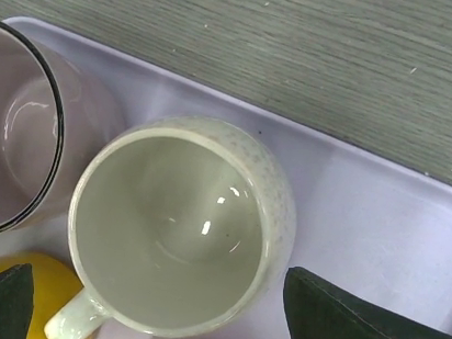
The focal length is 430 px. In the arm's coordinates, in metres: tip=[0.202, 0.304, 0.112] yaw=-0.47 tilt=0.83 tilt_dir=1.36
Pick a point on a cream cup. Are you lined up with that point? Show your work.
Cream cup: at (180, 232)
Where the gripper would land, going straight down: (204, 244)
Gap right in the picture ≈ -0.013 m
Gap up in the picture ≈ 0.007 m
Picture right, in the arm's axes = (cos(yaw), sin(yaw)) = (cos(-0.47), sin(-0.47)) = (0.892, -0.453)
Picture up, in the arm's axes = (-sin(yaw), cos(yaw)) = (0.453, 0.892)
Move = gap right · picture right + gap up · picture up = -0.013 · (0.892, -0.453) + 0.007 · (0.453, 0.892) = (-0.008, 0.012) m
Target = tip + move = (0.202, 0.304) + (-0.008, 0.012) = (0.194, 0.316) m
Distance to move = √((-0.008)² + 0.012²) = 0.014 m
Lined up (within 0.02 m)? 0.014 < 0.02, so yes
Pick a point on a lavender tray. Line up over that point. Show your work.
Lavender tray: at (388, 241)
Where the gripper would land, going straight down: (204, 244)
Gap right in the picture ≈ 0.094 m
Gap up in the picture ≈ 0.004 m
Picture right, in the arm's axes = (cos(yaw), sin(yaw)) = (cos(-0.47), sin(-0.47)) = (0.892, -0.453)
Picture up, in the arm's axes = (-sin(yaw), cos(yaw)) = (0.453, 0.892)
Move = gap right · picture right + gap up · picture up = 0.094 · (0.892, -0.453) + 0.004 · (0.453, 0.892) = (0.086, -0.039) m
Target = tip + move = (0.202, 0.304) + (0.086, -0.039) = (0.288, 0.265) m
Distance to move = √(0.086² + (-0.039)²) = 0.094 m
Lined up to begin with (within 0.02 m)? 0.094 ≥ 0.02, so no
